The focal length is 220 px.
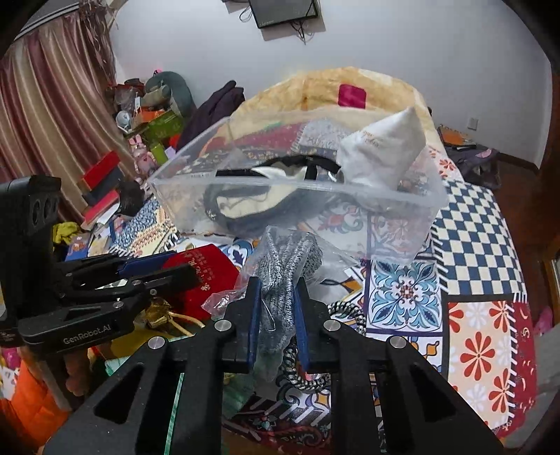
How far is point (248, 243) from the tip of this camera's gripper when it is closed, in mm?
88

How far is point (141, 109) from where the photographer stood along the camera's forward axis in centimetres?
132.2

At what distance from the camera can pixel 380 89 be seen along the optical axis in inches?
19.61

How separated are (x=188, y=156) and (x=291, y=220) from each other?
0.153 metres

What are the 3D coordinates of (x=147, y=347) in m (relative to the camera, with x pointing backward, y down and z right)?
(-0.061, 0.041, -0.045)

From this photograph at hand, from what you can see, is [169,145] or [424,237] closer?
[424,237]

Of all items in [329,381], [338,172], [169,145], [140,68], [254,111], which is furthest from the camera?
[140,68]

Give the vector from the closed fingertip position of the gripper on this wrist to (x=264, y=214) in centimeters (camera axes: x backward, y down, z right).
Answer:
(-4.2, -5.0, -0.9)

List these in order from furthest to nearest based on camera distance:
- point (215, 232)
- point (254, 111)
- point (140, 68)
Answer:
point (140, 68) > point (254, 111) > point (215, 232)

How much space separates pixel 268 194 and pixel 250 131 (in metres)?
0.189

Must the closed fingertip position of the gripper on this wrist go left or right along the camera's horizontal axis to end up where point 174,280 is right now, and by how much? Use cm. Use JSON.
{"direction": "left", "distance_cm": 7.3}

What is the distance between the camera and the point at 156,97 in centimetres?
133.0

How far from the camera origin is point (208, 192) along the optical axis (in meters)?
0.172

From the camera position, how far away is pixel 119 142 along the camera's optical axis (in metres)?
1.378

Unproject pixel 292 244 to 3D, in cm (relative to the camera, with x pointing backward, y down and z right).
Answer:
(-13.0, 0.7, 1.1)

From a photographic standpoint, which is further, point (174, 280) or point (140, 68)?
point (140, 68)

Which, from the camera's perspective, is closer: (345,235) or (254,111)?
(345,235)

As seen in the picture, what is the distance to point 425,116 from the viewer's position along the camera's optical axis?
1.534 feet

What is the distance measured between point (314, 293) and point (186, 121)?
184.4 centimetres

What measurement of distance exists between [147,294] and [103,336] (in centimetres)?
4.7

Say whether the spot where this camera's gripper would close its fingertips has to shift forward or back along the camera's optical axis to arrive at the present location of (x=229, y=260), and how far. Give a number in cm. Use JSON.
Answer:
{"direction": "forward", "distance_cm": 4.6}

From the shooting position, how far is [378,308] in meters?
0.139

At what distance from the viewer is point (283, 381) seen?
4.62 inches

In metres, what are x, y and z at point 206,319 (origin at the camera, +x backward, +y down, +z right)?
(-0.144, 0.064, -0.049)

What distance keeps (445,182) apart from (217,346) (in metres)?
0.302

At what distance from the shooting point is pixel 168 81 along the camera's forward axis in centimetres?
128.2

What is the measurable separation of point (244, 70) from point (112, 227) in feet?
4.377
